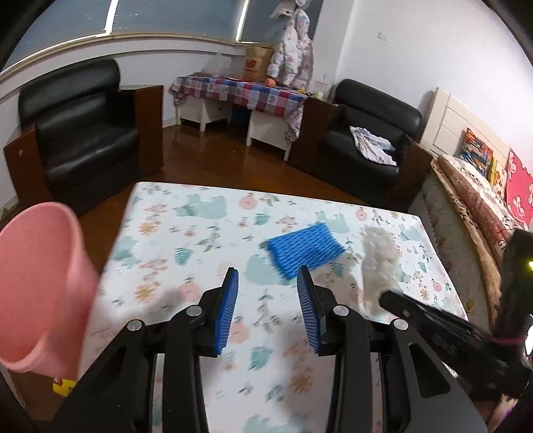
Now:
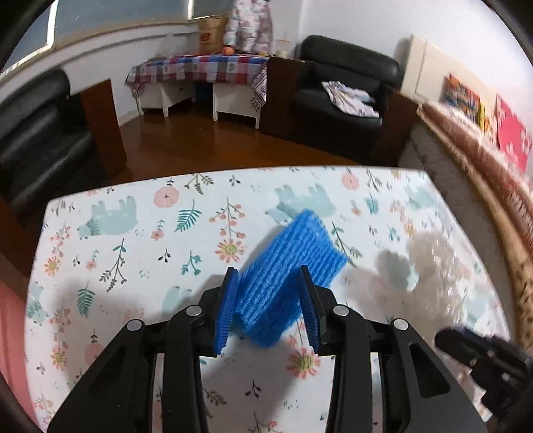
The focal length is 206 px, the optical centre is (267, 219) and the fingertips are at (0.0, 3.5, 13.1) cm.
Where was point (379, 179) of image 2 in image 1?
[381, 216]
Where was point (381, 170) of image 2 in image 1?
[384, 211]
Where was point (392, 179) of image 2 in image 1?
[390, 217]
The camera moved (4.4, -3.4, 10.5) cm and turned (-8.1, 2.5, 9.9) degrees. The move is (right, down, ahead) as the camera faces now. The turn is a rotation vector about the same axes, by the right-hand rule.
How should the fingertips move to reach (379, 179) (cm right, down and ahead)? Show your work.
Same point in image 1: (381, 216)
Lens distortion: too large to triangulate
Depth by eye ≈ 20.7 cm
Right of the camera ≈ 12.8 cm
Down from the camera ≈ -4.5 cm
From the fingertips = (right, down, depth) - fingertips = (12.8, -4.5, 20.7) - (0.0, 3.5, 13.1) = (12.8, -8.0, 7.6) cm
Between the fingers? no
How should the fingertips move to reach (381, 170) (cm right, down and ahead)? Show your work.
Same point in image 1: (384, 211)
Lens distortion: too large to triangulate
Depth by eye ≈ 21.8 cm
Right of the camera ≈ 14.0 cm
Down from the camera ≈ -6.0 cm
From the fingertips = (right, down, depth) - fingertips = (14.0, -6.0, 21.8) - (0.0, 3.5, 13.1) = (14.0, -9.5, 8.7) cm
Between the fingers? no
